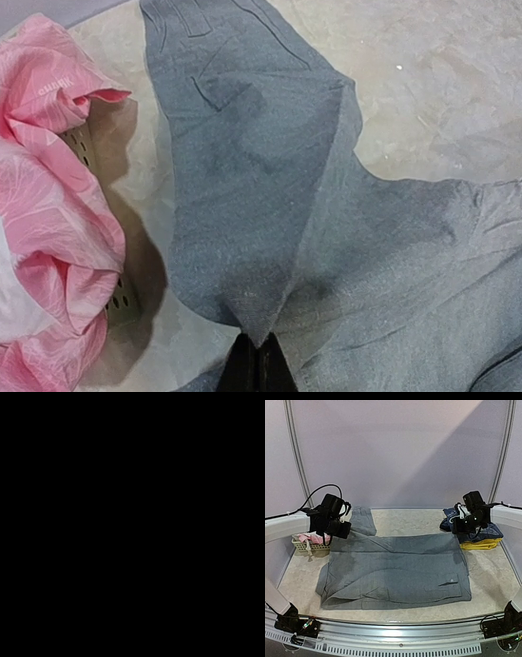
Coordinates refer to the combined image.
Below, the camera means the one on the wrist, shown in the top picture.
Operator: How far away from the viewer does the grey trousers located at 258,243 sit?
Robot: 207 millimetres, roughly.
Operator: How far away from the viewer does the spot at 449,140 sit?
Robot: 242 millimetres, roughly.
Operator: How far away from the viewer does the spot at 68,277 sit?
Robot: 143 millimetres, roughly.
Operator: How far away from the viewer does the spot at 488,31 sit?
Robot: 265 millimetres, roughly.
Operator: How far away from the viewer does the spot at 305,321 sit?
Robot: 198 millimetres, roughly.
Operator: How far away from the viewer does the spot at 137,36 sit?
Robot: 299 millimetres, roughly.
